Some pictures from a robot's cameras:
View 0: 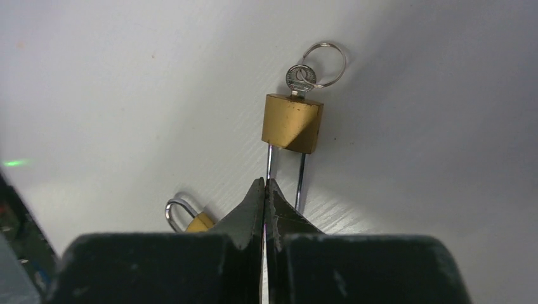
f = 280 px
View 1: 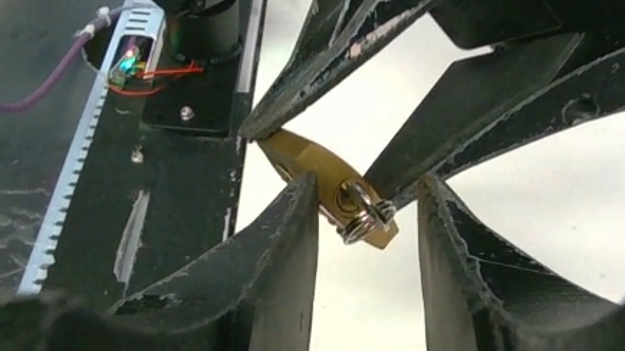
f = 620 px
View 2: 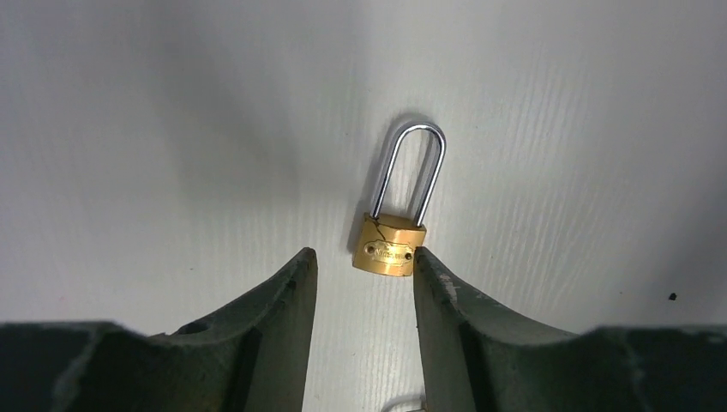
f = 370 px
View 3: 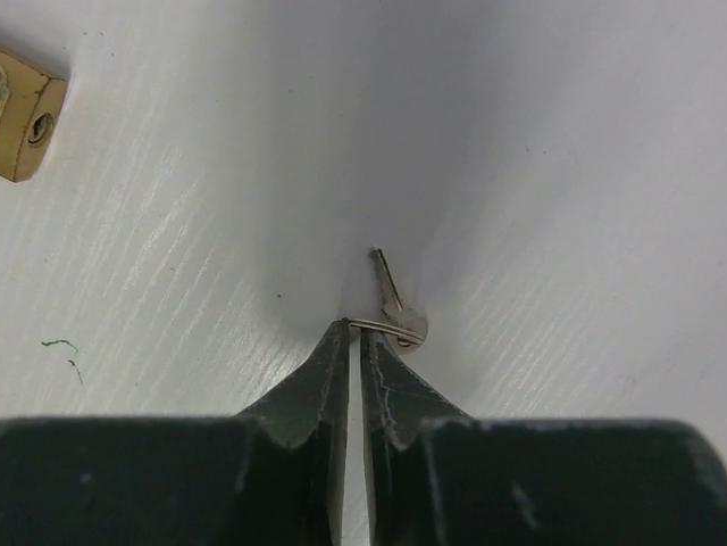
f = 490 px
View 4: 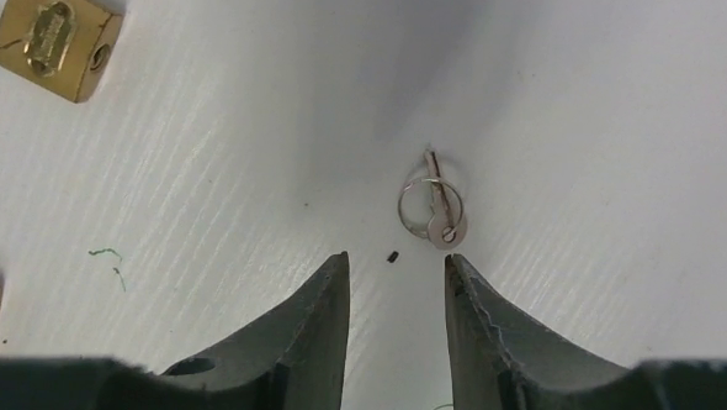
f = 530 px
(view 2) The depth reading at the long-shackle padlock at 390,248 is seventeen centimetres.
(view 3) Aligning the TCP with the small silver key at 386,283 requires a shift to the right.
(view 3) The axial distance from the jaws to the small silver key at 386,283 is one centimetre.
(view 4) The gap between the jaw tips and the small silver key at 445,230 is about four centimetres.
